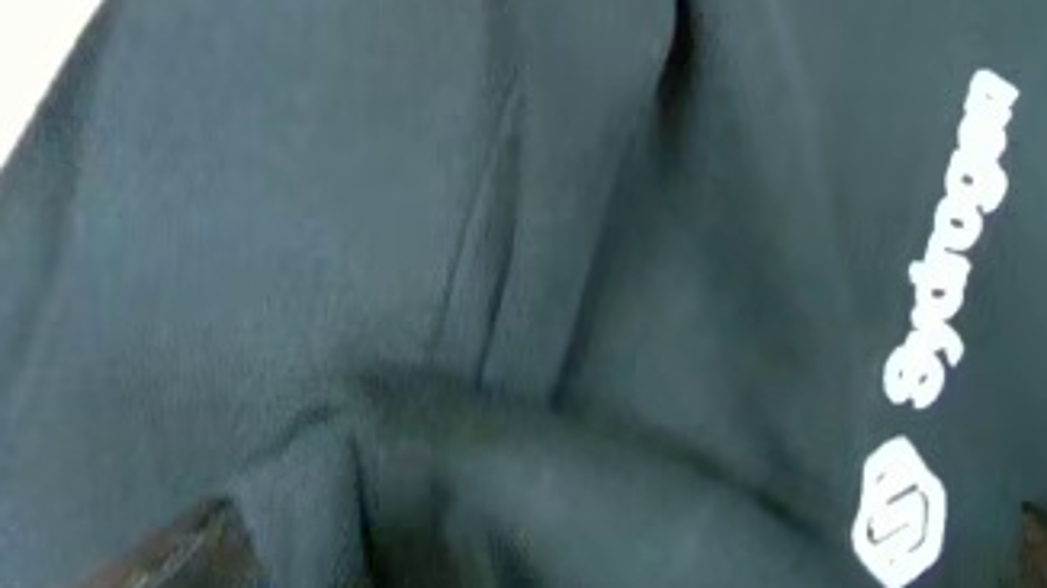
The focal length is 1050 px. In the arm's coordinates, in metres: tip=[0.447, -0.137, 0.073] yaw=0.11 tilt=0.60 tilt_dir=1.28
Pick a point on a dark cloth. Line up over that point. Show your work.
Dark cloth: pixel (431, 271)
Spot straight below the gripper: (516, 439)
Gap right in the picture ≈ -0.012 m
Gap up in the picture ≈ 0.026 m
Picture right, in the arm's axes = (cos(yaw), sin(yaw)) = (cos(0.11), sin(0.11)) = (0.994, 0.110)
Picture up, in the arm's axes = (-sin(yaw), cos(yaw)) = (-0.110, 0.994)
Move = gap right · picture right + gap up · picture up = -0.012 · (0.994, 0.110) + 0.026 · (-0.110, 0.994) = (-0.015, 0.025) m
New position = tip + move = (0.447, -0.137) + (-0.015, 0.025) = (0.432, -0.112) m
Distance to move = √((-0.015)² + 0.025²) = 0.029 m
Lined up already (within 0.02 m)? 0.029 ≥ 0.02, so no
